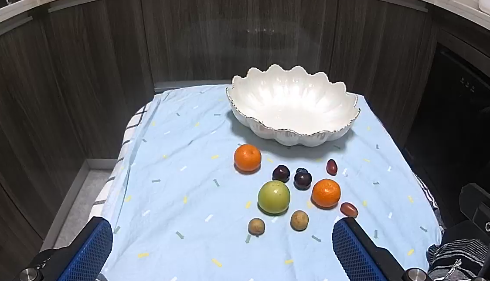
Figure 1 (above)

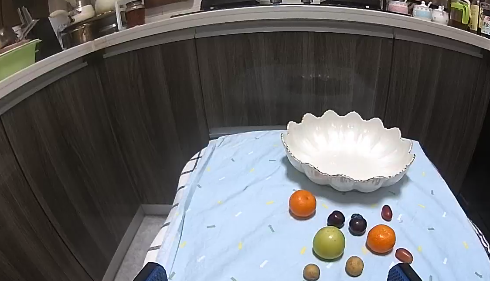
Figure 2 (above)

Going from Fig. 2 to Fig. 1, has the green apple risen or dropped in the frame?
Risen.

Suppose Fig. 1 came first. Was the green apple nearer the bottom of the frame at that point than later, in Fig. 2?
No.

